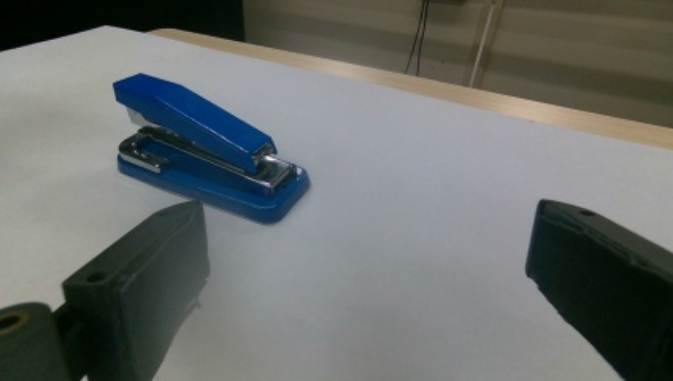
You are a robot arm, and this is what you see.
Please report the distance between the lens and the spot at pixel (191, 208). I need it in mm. About 86 mm.
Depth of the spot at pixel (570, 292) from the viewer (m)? About 0.079 m.
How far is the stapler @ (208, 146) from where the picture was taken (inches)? About 8.1 in.
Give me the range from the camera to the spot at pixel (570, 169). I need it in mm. About 254 mm.
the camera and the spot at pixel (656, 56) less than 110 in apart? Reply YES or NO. YES.
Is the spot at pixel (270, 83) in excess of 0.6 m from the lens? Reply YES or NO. NO.
